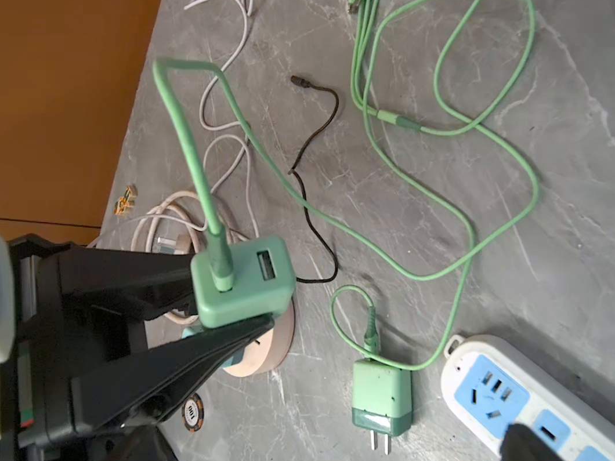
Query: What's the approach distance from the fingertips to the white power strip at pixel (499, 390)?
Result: 108 millimetres.
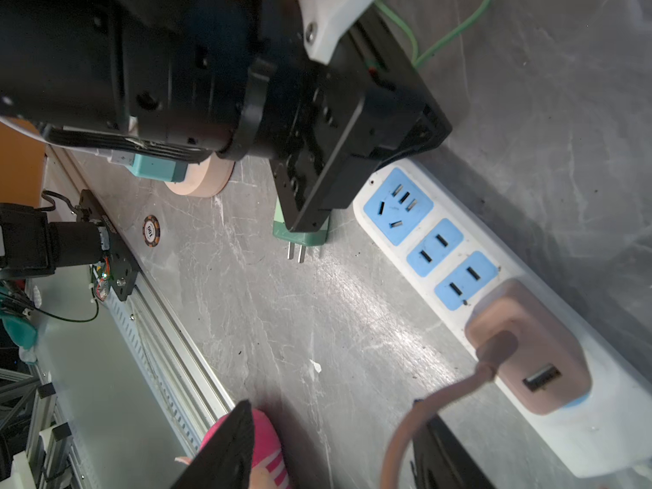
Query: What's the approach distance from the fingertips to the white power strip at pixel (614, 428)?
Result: 24 millimetres.
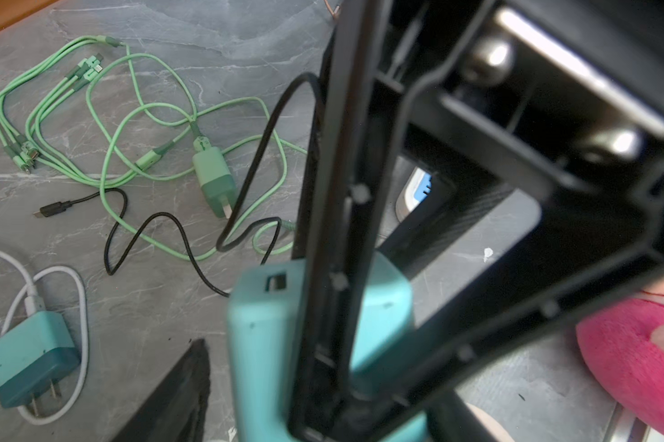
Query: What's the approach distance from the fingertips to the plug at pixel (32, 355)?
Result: 77 millimetres.
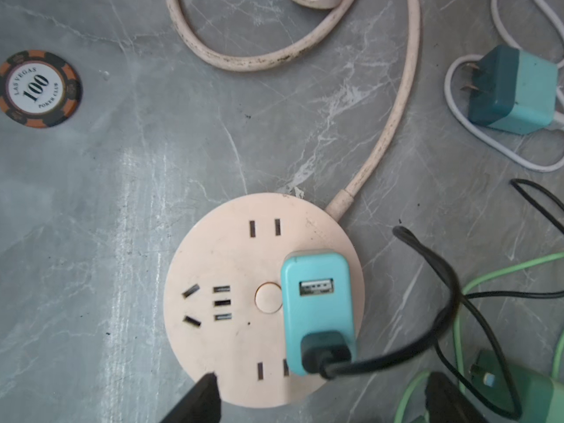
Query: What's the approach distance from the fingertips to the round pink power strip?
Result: 48 millimetres.
